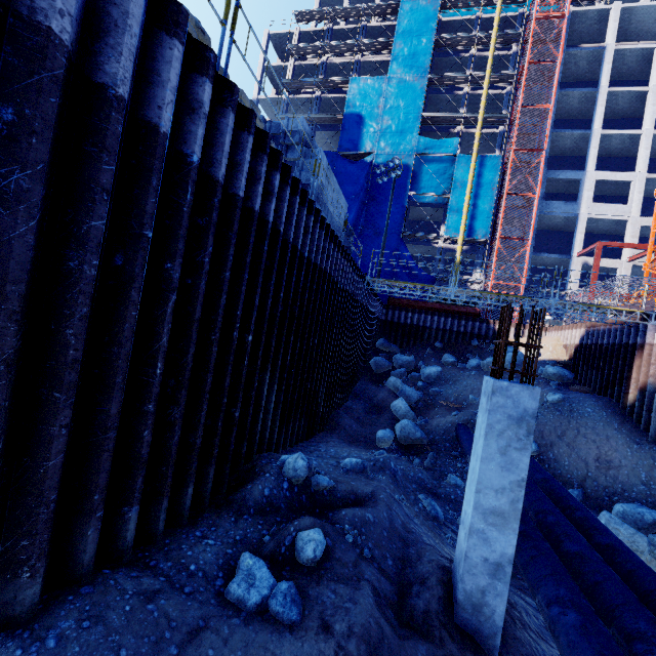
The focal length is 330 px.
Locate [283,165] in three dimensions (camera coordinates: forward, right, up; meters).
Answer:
(6.02, -0.82, 2.98)

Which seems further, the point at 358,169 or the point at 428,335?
the point at 358,169

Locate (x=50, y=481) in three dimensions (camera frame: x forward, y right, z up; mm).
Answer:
(2709, -2290, -1266)

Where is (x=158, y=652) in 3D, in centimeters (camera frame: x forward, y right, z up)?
(290, -150, -287)

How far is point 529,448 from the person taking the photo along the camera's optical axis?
4.46 m

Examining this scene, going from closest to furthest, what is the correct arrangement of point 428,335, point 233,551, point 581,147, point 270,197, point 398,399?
point 233,551 → point 270,197 → point 398,399 → point 428,335 → point 581,147

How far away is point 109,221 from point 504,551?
6147 millimetres

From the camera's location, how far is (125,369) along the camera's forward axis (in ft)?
10.7

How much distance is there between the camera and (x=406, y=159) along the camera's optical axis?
32812 millimetres

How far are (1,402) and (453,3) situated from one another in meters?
48.1

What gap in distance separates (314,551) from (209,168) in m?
5.09

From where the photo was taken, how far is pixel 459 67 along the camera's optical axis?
35344 millimetres

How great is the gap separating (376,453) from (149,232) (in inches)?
351

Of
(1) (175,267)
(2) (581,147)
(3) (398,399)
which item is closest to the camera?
(1) (175,267)

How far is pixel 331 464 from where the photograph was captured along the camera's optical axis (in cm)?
778

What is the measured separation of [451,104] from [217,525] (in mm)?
43552

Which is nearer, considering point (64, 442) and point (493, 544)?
point (64, 442)

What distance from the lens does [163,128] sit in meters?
3.22

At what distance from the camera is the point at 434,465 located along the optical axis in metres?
12.2

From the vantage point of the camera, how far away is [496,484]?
4543 millimetres

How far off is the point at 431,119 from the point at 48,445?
3989 centimetres

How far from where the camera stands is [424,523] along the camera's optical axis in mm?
7441
